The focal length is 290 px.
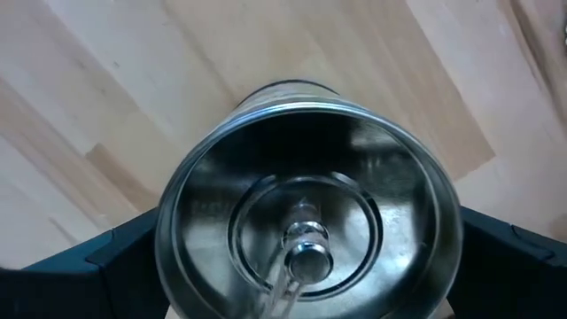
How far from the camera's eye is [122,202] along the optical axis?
0.165 metres

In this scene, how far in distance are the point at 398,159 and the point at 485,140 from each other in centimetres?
12.0

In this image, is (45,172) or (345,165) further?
(45,172)

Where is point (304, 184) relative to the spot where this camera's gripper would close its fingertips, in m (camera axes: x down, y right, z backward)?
(-0.013, -0.005, 0.040)

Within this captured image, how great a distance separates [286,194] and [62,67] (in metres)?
0.144

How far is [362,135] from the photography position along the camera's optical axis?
0.066 m

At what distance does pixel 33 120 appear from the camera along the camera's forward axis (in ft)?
0.496

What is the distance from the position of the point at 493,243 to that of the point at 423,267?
18 mm

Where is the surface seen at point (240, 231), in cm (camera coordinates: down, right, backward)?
(1.8, -1.1, -7.3)

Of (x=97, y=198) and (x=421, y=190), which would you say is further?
(x=97, y=198)

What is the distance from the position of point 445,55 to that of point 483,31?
0.020 meters

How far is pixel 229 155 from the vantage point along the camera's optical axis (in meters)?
0.067

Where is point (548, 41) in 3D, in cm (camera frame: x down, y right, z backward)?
(-5.8, 12.9, -13.9)

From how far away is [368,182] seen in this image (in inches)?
2.74

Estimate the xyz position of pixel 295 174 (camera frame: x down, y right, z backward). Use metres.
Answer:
(0.003, 0.003, -0.068)

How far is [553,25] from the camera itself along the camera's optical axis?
137mm

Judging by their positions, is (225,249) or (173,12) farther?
(173,12)

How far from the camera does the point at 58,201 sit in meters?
0.165

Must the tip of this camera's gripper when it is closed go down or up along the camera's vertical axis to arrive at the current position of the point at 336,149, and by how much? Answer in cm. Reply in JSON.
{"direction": "up", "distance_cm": 2.1}

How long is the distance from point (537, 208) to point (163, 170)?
216 mm

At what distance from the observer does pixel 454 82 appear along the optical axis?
14.5 cm

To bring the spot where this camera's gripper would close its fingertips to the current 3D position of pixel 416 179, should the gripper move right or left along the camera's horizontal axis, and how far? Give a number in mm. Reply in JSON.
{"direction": "right", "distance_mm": 22}

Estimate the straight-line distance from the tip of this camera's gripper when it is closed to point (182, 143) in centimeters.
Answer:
8.3

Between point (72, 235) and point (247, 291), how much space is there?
5.88 inches

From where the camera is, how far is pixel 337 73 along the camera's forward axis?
0.144 meters
